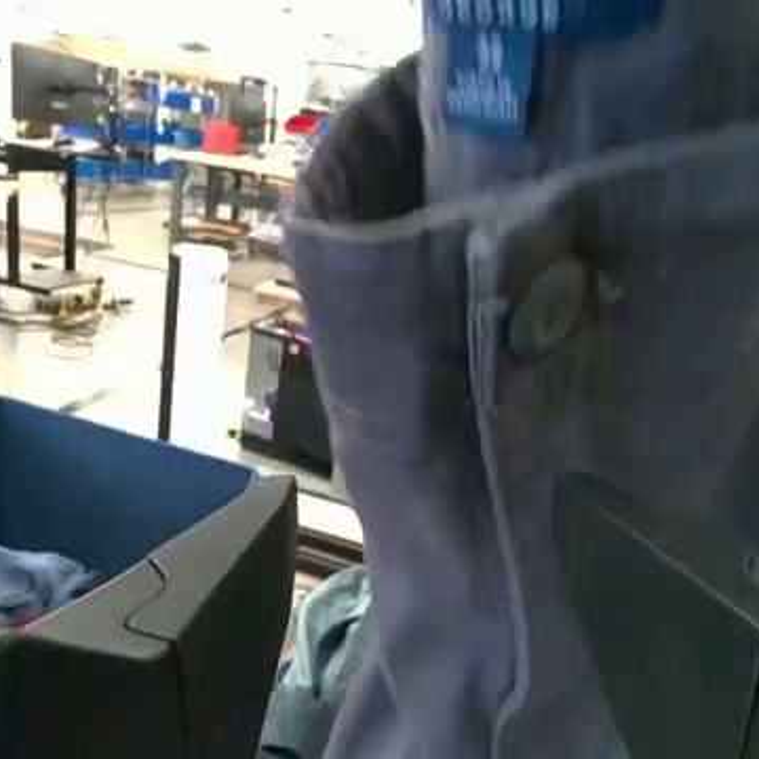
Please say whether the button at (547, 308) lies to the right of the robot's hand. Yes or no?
yes
